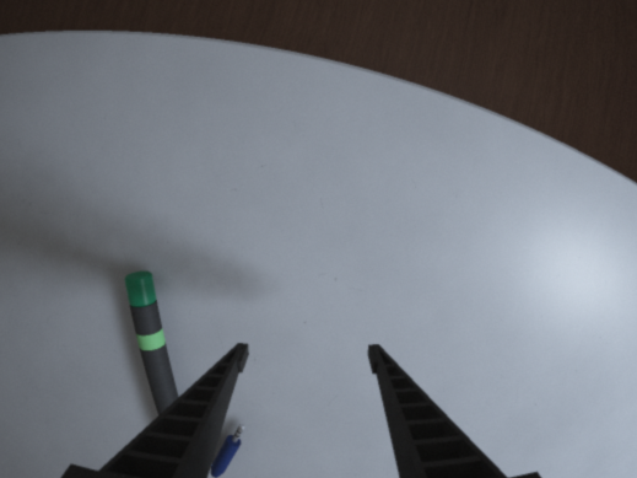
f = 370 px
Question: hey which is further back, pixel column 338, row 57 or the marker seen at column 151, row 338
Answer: pixel column 338, row 57

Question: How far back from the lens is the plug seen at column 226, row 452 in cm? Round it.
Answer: 19

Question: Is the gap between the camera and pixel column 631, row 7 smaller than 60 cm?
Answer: No

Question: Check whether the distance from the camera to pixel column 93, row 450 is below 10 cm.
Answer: No

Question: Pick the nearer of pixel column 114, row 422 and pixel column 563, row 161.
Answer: pixel column 563, row 161

